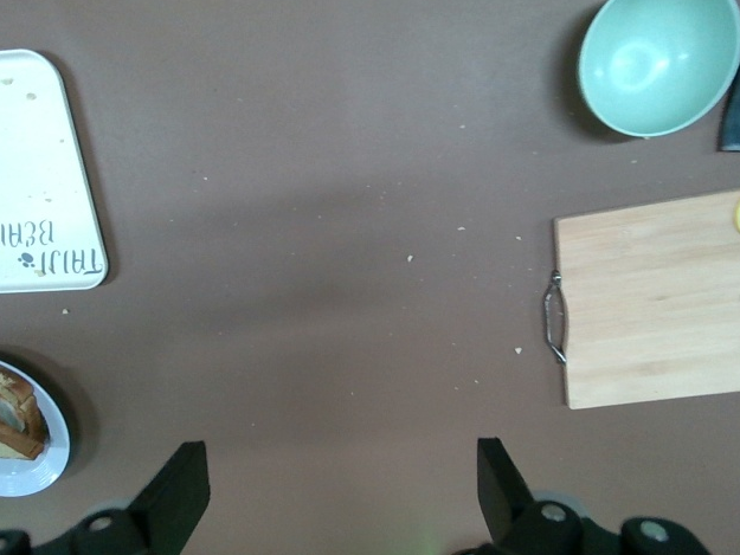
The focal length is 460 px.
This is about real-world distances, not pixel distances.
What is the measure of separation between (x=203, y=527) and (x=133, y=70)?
2.029 ft

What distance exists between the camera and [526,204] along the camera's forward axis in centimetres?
49.1

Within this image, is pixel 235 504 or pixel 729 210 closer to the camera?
pixel 729 210

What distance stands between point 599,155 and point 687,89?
0.09 m

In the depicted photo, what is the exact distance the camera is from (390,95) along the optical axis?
47.1 centimetres

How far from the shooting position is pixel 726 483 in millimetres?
566

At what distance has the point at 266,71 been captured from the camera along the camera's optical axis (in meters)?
0.48

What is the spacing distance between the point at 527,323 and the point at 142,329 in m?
0.47

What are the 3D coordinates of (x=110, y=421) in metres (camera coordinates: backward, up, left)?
(-0.629, -0.199, 0.357)

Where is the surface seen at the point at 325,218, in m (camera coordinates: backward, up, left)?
(-0.516, 0.066, 0.050)

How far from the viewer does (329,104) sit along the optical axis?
480 mm

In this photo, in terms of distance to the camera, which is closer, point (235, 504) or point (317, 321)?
point (317, 321)

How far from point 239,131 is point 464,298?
1.021ft

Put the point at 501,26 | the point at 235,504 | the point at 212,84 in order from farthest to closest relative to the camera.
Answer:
the point at 235,504, the point at 212,84, the point at 501,26

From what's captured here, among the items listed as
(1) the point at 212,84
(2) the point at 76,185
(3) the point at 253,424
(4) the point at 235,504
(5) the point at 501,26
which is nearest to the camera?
(5) the point at 501,26

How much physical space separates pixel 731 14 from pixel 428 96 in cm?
26.2

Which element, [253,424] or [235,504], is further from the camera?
[235,504]

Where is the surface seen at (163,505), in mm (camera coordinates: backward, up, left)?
(-117, -59, 53)

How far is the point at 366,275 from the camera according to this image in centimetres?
53.1

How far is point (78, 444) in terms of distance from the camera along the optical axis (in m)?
0.65

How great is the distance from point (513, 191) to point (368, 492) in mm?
440

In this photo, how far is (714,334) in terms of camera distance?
50.3 centimetres

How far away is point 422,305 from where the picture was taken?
536mm
